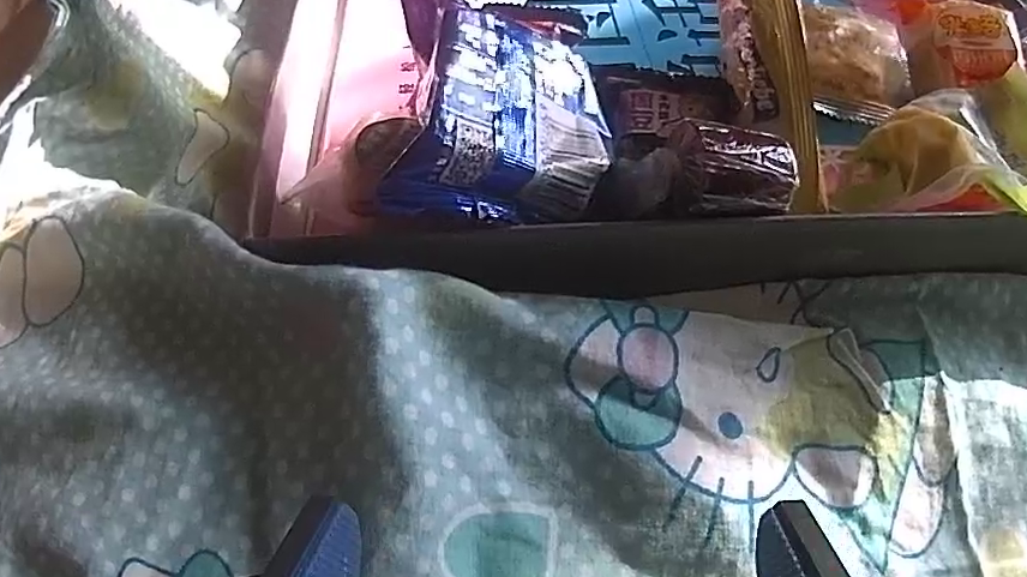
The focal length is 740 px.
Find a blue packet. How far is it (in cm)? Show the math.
Position in the image: (516, 143)
Edge pixels: (417, 99), (606, 166)
Span in pixels = sqrt((606 - 417)**2 + (166 - 99)**2) = 201 px
Real span ~ 5.0 cm
Distance from the camera = focal length * real span / span in pixels = 740 * 5.0 / 201 = 18.4 cm
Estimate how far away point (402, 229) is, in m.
0.175
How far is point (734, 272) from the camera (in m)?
0.196
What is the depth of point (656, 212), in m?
0.183
